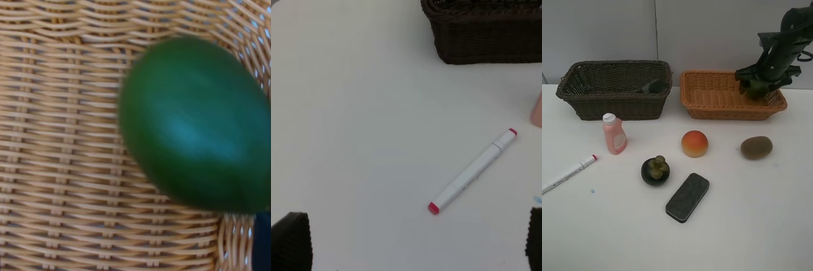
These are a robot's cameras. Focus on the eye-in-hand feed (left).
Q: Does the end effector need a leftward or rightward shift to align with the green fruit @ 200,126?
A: Right.
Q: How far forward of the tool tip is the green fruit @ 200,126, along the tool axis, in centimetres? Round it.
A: 3 cm.
